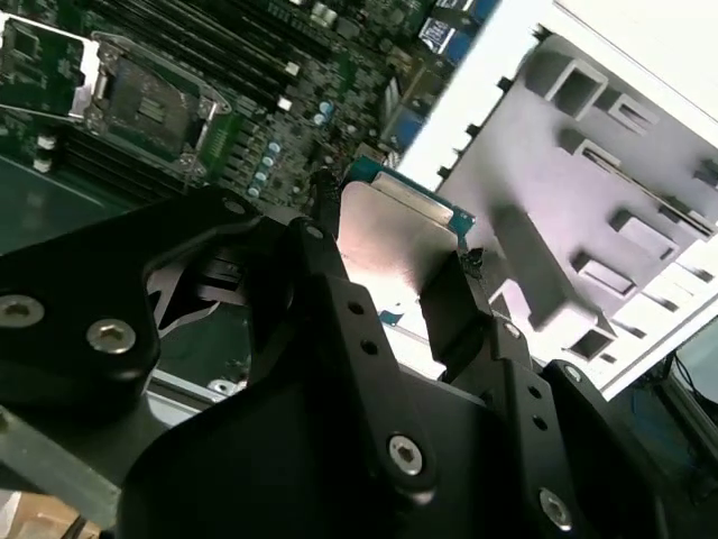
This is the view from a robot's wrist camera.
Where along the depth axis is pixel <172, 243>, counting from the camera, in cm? 8.7 cm
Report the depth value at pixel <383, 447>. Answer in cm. 6.1 cm
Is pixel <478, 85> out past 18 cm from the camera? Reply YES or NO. YES
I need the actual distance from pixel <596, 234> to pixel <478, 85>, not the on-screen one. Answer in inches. 6.6 in
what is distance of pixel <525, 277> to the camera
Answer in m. 0.311 m
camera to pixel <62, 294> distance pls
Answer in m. 0.066 m
